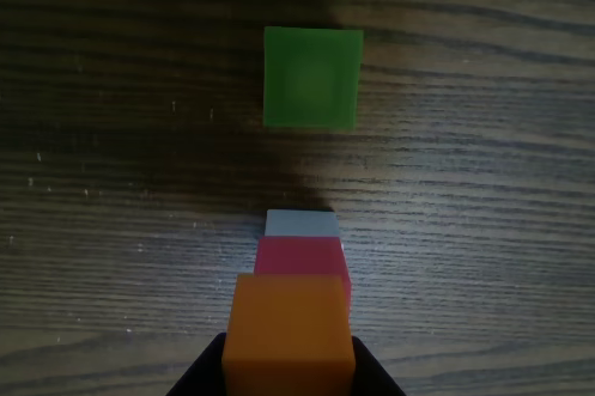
For a two-finger grasp, how wide is the green cube at pixel <313, 55>? In meters, please. Number only.
0.026
Camera-wise, the green cube at pixel <313, 55> or the orange cube at pixel <289, 353>, which is closer?
orange cube
